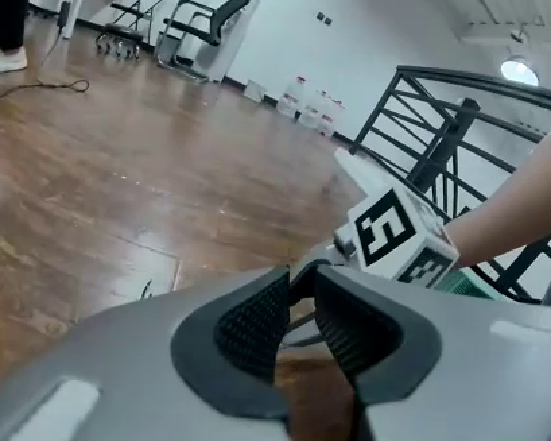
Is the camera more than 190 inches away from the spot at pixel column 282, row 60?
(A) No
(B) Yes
A
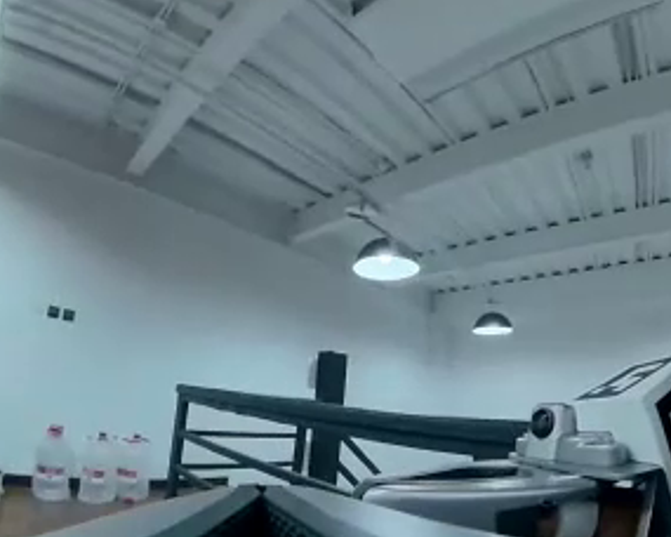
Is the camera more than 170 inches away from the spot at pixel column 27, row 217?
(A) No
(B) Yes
A
